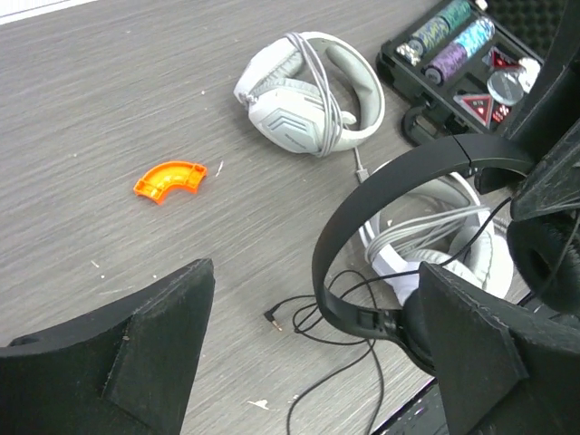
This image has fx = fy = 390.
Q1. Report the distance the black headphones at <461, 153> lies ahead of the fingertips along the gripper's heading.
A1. 6 cm

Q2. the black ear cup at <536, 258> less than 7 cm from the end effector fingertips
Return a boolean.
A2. False

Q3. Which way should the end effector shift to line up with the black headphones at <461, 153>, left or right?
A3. Right

